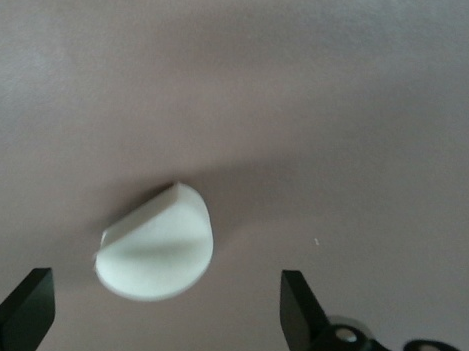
Prompt: Say whether the bun is less than 4 inches from the pincer tips.
a: No
b: Yes
Response: b

